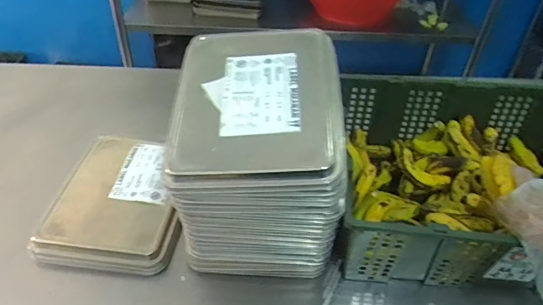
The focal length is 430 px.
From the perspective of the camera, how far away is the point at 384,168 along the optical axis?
0.936 meters

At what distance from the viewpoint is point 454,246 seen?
0.623 metres

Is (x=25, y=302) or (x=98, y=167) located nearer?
(x=25, y=302)

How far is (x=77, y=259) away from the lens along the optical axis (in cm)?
70.2

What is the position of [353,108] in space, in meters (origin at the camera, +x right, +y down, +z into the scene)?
(0.177, -0.096, 0.937)

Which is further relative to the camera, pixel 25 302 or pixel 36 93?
pixel 36 93

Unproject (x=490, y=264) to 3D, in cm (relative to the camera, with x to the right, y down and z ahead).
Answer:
(34.4, 17.6, 68.1)

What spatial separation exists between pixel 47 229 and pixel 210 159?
0.370 metres

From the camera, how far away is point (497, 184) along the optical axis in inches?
26.71

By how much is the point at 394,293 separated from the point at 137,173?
0.504 m

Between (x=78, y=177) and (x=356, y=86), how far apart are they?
579 mm

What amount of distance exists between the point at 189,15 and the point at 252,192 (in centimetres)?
168.6

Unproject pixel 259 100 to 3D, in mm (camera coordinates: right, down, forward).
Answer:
(-16, -71, 588)

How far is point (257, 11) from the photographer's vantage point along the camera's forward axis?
2.007 m

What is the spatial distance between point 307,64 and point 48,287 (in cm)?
53.4

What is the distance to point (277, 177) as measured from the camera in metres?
0.521

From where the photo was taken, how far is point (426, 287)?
725 millimetres

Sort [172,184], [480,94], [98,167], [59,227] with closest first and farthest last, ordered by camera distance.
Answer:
[172,184], [59,227], [98,167], [480,94]

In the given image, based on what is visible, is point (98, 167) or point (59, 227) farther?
point (98, 167)

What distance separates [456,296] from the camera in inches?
28.03

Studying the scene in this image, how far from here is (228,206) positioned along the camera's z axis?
570 millimetres

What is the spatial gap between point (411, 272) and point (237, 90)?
418mm

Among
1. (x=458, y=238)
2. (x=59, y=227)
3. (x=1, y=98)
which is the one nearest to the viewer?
(x=458, y=238)
